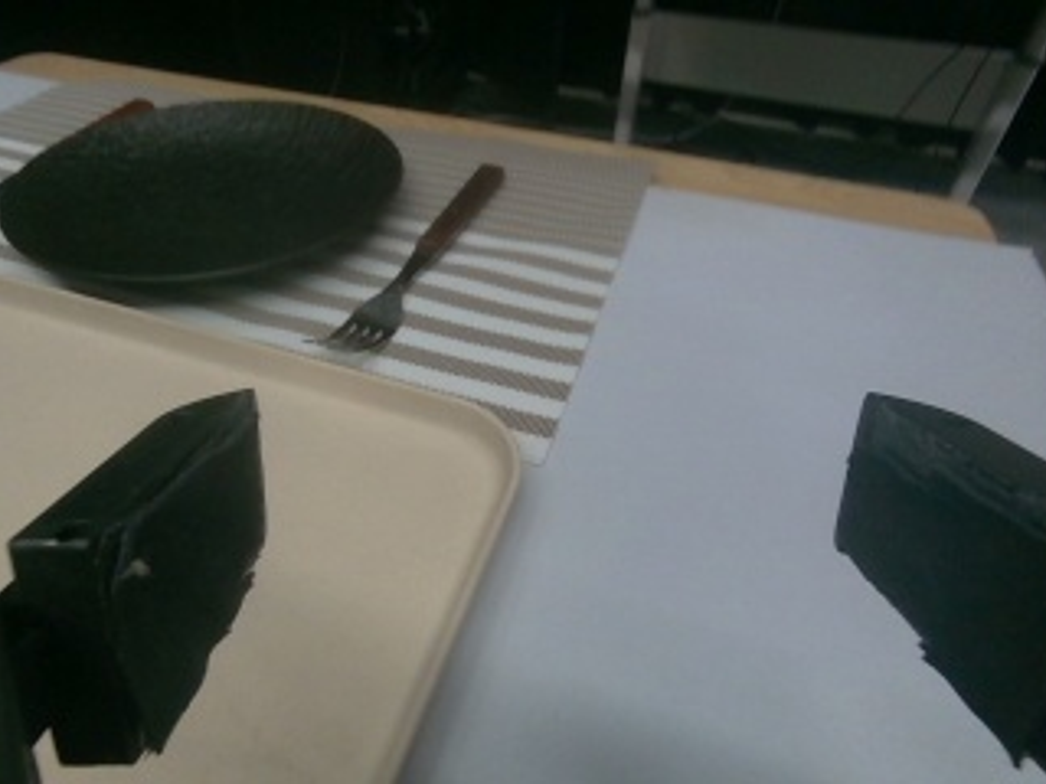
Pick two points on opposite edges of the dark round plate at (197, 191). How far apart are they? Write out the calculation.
Physical size ≈ 20.4 cm
Edges: (4, 191), (393, 191)
Size in the image = 393 - 4 = 389 px
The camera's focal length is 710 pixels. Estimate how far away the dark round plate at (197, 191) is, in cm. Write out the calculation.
Distance = focal length × physical size / size in the image = 710 × 20.4 / 389 = 37.2 cm
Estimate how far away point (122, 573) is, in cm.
6.3
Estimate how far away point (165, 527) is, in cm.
6.9
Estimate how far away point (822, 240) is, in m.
0.389
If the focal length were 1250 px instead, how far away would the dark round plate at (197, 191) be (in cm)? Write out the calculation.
Distance = focal length × physical size / size in the image = 1250 × 20.4 / 389 = 65.6 cm
